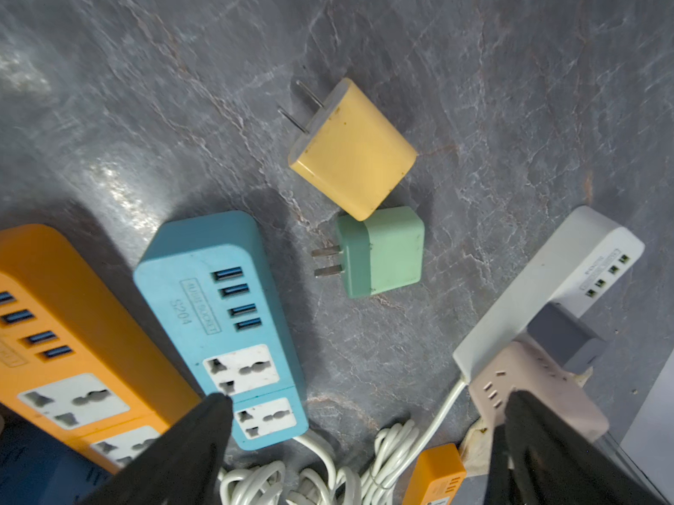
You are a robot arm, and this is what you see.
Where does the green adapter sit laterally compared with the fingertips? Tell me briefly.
About 0.009 m right, I think.
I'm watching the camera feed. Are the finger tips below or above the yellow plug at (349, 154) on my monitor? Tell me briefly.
In the shot, the finger tips are below the yellow plug at (349, 154).
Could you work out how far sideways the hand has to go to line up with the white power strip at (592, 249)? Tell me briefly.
About 0.159 m right.
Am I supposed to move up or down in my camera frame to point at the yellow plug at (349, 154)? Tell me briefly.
It's up.
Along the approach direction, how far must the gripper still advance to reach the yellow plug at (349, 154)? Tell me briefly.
Still 0.064 m.
